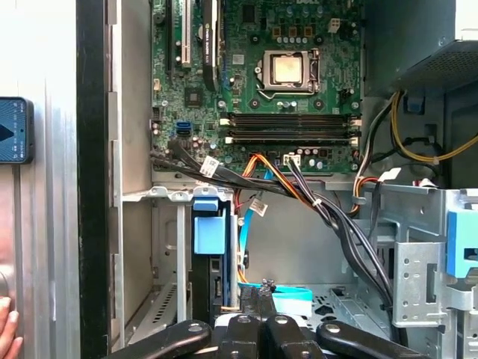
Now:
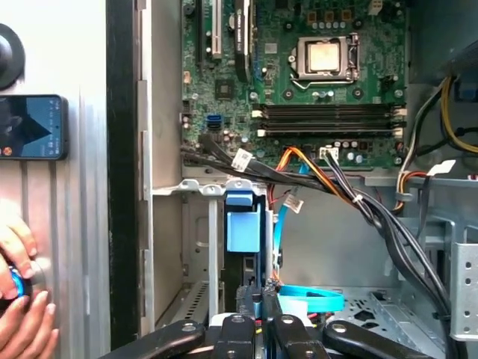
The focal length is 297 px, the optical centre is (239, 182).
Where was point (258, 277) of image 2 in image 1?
[225, 277]
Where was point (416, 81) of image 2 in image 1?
[370, 94]
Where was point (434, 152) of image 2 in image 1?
[386, 159]
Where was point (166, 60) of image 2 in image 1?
[136, 68]
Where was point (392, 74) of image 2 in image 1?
[349, 87]
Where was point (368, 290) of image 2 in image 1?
[328, 287]
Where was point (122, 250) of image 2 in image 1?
[92, 255]
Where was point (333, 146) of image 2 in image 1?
[296, 153]
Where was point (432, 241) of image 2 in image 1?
[383, 240]
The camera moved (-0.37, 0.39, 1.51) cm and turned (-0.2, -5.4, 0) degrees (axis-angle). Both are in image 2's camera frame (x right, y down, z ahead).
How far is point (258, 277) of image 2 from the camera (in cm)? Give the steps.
Same point in image 1: (225, 277)
Lens distortion: small
With the camera's turn undone = (225, 277) rotated by (0.2, 5.4, 0) degrees = (253, 276)
Shift in x = 253 − 258 = -5 px, too small to triangulate
Depth ≈ 20.2 cm
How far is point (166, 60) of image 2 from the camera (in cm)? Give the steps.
Same point in image 1: (136, 68)
Lens distortion: small
With the camera's turn undone = (136, 68) rotated by (0.2, 5.4, 0) degrees = (166, 70)
Shift in y = 70 − 60 = 10 px
Pixels from centre = 70 − 182 = -112 px
Depth = (focal length × move down − pixels from centre × move ahead) / shift = (297 × 0.39 − (-112) × 1.51) / 10 = (115.83 − (-169.12)) / 10 = 284.95 / 10 = 28.5 cm
